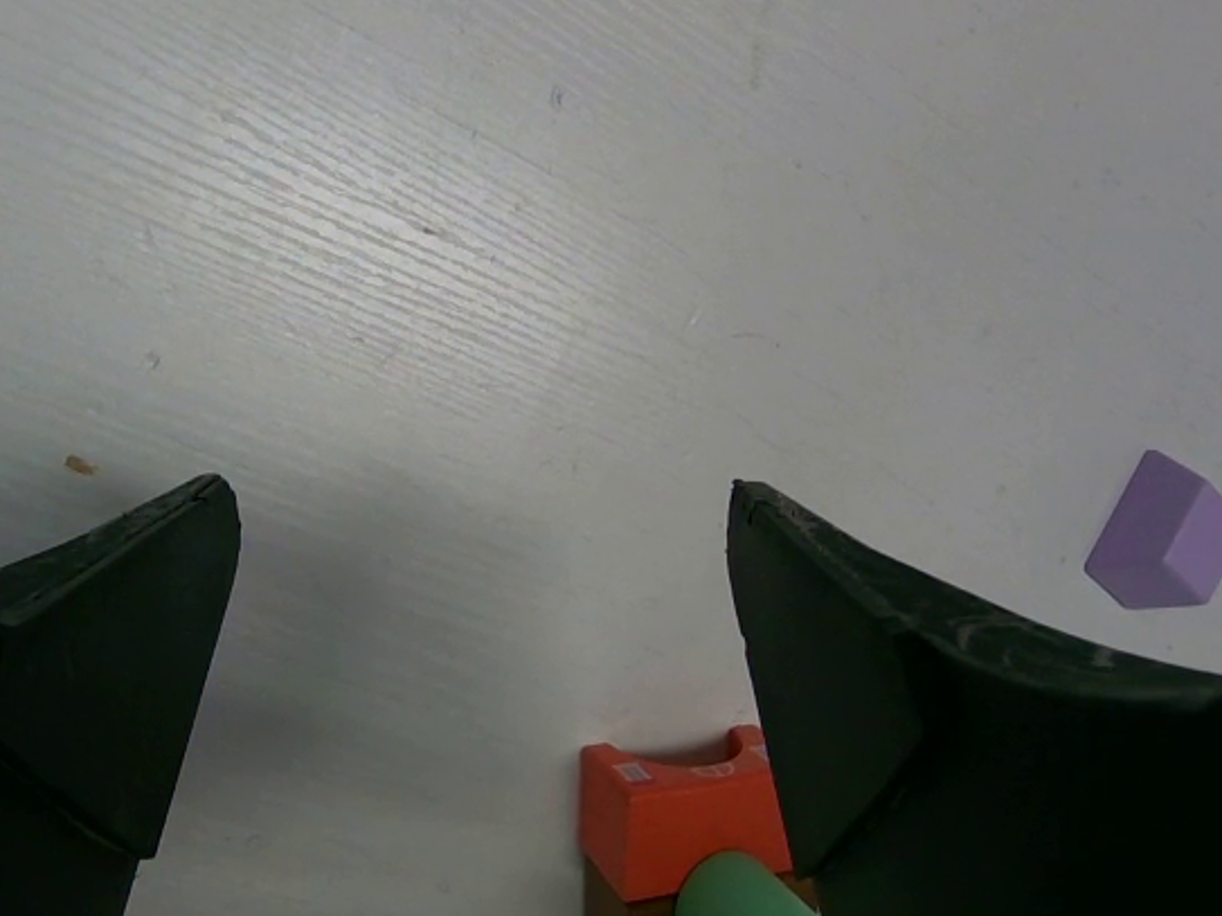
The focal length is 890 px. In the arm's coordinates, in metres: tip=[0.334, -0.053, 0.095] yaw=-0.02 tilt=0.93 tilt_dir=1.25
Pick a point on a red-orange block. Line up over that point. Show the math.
Red-orange block: pixel (653, 820)
Where the gripper would land: (371, 462)
Error right in the picture ≈ 0.067 m
Error up in the picture ≈ -0.093 m
Picture right, in the arm's axes = (cos(yaw), sin(yaw)) = (cos(-0.02), sin(-0.02)) = (1.000, -0.020)
Picture up, in the arm's axes = (-sin(yaw), cos(yaw)) = (0.020, 1.000)
Move = error right · picture right + error up · picture up = 0.067 · (1.000, -0.020) + (-0.093) · (0.020, 1.000) = (0.065, -0.094) m
Goal = tip + move = (0.334, -0.053) + (0.065, -0.094) = (0.399, -0.147) m
Length of the move = √(0.065² + (-0.094)²) = 0.114 m
Already lined up (within 0.02 m)? 0.114 ≥ 0.02, so no
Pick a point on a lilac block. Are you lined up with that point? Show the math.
Lilac block: pixel (1164, 550)
Where the gripper would land: (371, 462)
Error right in the picture ≈ 0.264 m
Error up in the picture ≈ -0.036 m
Picture right, in the arm's axes = (cos(yaw), sin(yaw)) = (cos(-0.02), sin(-0.02)) = (1.000, -0.020)
Picture up, in the arm's axes = (-sin(yaw), cos(yaw)) = (0.020, 1.000)
Move = error right · picture right + error up · picture up = 0.264 · (1.000, -0.020) + (-0.036) · (0.020, 1.000) = (0.263, -0.041) m
Goal = tip + move = (0.334, -0.053) + (0.263, -0.041) = (0.597, -0.094) m
Length of the move = √(0.263² + (-0.041)²) = 0.266 m
Lined up (within 0.02 m)? 0.266 ≥ 0.02, so no
